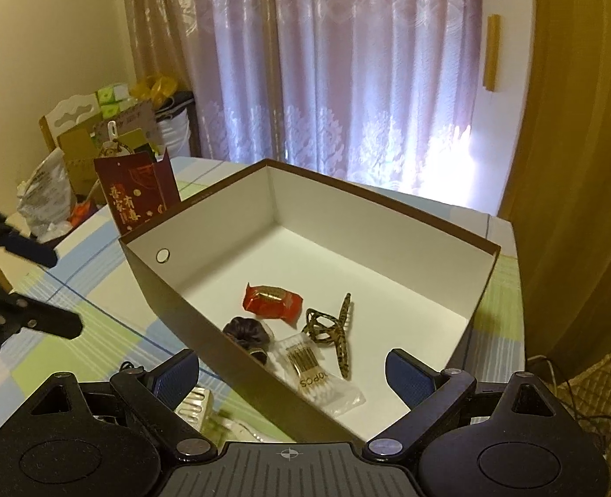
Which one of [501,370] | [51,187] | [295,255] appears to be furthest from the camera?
[51,187]

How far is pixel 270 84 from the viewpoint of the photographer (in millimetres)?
1388

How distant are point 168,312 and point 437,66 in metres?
1.308

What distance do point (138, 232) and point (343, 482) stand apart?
36.4cm

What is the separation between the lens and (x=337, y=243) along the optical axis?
0.465 m

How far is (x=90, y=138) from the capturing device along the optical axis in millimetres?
1029

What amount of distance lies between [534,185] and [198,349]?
599 millimetres

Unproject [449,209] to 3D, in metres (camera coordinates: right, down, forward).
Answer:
(0.270, -0.077, 0.570)

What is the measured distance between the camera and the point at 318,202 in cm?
44.6

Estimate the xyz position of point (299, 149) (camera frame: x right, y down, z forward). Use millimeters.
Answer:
(-28, -494, 1594)

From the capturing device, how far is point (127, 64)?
1576mm

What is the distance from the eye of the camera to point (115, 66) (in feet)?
4.954

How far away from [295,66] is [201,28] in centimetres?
55.2

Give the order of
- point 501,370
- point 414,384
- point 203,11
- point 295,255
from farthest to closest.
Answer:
point 203,11
point 295,255
point 501,370
point 414,384

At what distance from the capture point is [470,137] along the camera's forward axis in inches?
47.62

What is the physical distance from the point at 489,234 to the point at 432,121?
93.5 cm

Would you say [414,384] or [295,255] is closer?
[414,384]

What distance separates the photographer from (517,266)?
446 mm

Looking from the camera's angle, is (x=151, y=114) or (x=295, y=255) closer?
(x=295, y=255)

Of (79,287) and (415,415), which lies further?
(79,287)

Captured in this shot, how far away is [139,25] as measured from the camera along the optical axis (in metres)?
1.409

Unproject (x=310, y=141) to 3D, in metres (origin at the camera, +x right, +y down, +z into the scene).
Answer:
(0.028, -0.527, 1.553)

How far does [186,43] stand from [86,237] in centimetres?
138.8
